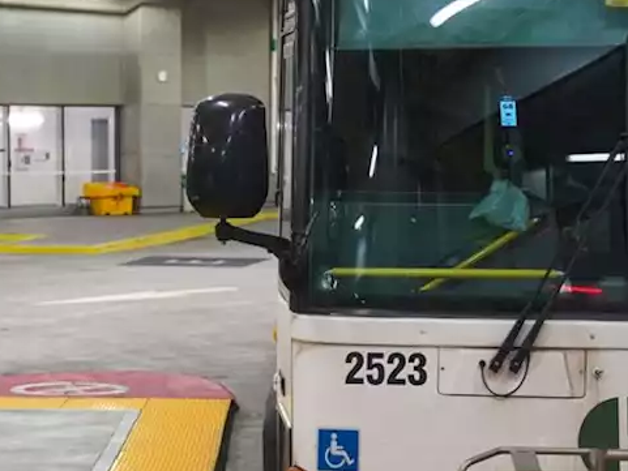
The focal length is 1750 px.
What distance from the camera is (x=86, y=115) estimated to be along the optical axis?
3866 centimetres

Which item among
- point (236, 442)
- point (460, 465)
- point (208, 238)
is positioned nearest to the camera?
point (460, 465)

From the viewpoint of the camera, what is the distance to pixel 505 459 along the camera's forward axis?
4935mm

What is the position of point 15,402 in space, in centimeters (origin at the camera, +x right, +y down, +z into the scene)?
(-207, 116, 1208)

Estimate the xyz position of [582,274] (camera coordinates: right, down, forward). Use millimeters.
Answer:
(758, 111, 4975)

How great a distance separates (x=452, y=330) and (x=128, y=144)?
112 ft

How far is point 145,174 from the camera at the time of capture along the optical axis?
127 ft

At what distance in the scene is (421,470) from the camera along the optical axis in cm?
495

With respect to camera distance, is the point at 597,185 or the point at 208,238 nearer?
the point at 597,185

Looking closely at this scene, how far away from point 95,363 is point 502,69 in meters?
10.00

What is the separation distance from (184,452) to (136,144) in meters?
28.6

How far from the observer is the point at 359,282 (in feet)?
16.5

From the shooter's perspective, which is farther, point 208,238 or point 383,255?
point 208,238

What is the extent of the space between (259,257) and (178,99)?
41.7 ft

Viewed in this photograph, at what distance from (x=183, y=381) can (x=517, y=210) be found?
850cm

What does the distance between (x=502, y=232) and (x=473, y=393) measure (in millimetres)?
467

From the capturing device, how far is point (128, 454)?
10252 millimetres

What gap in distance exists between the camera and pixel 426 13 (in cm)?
506

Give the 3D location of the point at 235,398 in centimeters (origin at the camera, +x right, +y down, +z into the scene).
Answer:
(-57, 119, 1279)

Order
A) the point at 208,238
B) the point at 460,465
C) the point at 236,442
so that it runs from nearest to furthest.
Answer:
the point at 460,465 < the point at 236,442 < the point at 208,238

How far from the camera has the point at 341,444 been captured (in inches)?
196

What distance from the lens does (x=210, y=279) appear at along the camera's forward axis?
74.8 feet

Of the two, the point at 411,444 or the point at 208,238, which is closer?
the point at 411,444
